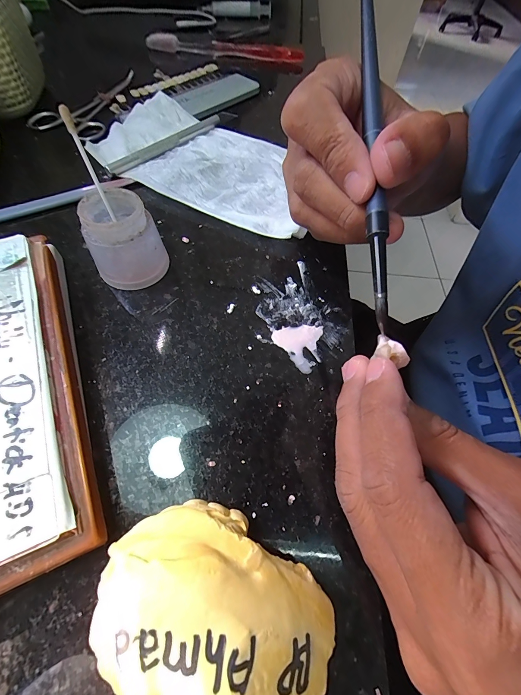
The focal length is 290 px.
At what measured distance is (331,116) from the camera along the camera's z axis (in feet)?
0.367

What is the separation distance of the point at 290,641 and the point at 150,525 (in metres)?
0.051

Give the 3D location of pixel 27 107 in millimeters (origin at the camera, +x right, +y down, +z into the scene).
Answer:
(-204, -210, 253)

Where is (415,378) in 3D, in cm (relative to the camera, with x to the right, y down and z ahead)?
(15.2, 3.1, 28.4)

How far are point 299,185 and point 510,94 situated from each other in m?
0.261

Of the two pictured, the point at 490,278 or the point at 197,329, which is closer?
the point at 197,329

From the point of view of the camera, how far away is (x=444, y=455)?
0.331 ft

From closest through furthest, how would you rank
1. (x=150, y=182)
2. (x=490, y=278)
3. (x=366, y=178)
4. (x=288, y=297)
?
(x=366, y=178)
(x=288, y=297)
(x=150, y=182)
(x=490, y=278)

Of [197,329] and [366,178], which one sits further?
[197,329]

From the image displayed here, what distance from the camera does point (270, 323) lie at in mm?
161

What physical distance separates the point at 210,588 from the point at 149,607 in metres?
0.016

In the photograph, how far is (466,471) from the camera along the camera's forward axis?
0.319 ft

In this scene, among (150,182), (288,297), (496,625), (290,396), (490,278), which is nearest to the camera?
(496,625)

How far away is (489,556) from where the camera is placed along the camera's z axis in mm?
84

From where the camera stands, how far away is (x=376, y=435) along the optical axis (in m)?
0.091

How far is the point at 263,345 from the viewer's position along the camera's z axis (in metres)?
0.153

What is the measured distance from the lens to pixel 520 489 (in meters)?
0.091

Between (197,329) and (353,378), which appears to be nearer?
(353,378)

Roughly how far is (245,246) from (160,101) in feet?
0.568

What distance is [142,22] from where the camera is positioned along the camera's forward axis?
490 millimetres

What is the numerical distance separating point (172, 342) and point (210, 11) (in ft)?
2.189

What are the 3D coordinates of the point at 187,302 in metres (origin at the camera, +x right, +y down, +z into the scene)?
(-0.042, -0.026, 0.165)

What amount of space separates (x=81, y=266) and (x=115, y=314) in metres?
0.046
